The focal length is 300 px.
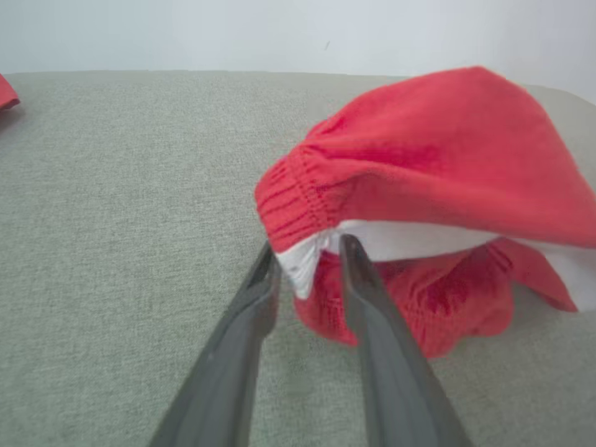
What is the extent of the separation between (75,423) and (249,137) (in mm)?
211

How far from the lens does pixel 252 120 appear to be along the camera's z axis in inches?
10.85

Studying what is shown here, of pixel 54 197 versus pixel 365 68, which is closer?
pixel 54 197

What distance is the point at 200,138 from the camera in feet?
0.809

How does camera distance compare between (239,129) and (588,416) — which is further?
(239,129)

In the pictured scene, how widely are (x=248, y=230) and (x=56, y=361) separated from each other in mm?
111

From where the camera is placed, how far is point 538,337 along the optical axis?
16.5 cm

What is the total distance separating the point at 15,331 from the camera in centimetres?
13.5

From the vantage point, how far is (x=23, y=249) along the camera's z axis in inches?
6.41

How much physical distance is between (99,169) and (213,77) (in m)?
0.195

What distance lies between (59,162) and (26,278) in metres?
0.096

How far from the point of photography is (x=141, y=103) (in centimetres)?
28.4

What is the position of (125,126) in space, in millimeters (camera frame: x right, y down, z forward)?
(-142, -79, 251)

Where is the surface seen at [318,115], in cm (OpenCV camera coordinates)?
(2.1, -10.5, 29.8)

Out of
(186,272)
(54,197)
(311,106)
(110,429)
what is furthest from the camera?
(311,106)

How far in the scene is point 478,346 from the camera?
0.157 metres

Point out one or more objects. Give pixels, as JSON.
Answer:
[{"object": "shorts", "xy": [443, 143]}]

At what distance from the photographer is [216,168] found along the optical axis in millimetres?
222
